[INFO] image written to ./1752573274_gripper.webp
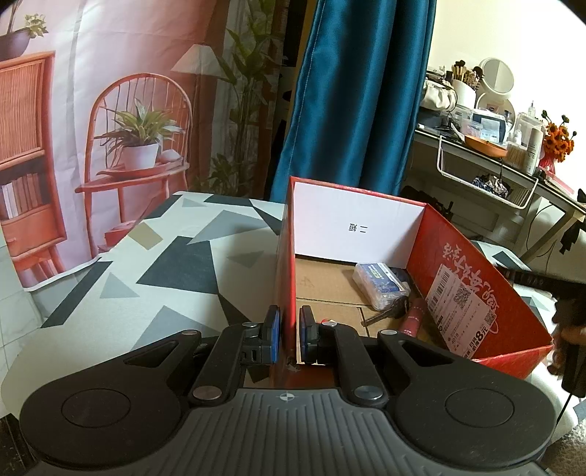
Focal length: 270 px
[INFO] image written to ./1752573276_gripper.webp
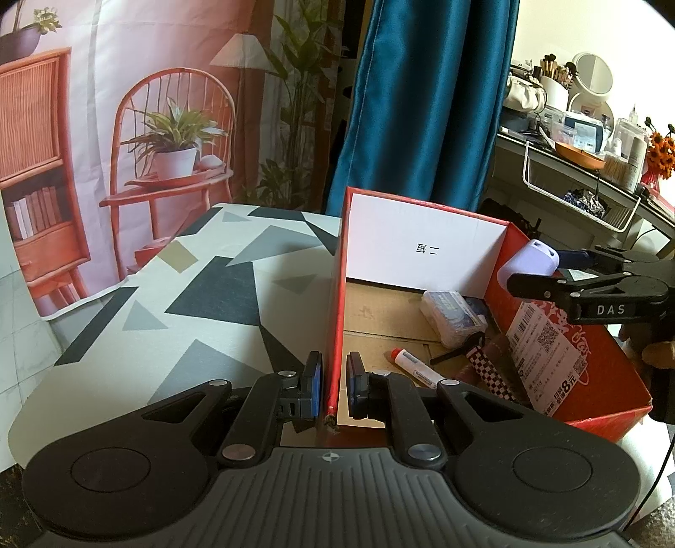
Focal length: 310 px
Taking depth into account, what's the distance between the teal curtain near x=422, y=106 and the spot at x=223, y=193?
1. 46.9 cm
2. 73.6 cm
2
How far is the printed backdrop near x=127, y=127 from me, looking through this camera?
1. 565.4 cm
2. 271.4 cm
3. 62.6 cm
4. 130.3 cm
3
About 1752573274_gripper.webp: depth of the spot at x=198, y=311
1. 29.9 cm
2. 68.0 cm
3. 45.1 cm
1
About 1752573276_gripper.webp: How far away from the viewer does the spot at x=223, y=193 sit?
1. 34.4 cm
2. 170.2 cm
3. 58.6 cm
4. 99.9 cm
4
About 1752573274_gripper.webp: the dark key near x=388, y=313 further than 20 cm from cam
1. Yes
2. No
1
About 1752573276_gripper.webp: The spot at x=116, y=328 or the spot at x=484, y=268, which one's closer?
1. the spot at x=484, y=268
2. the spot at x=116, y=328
2
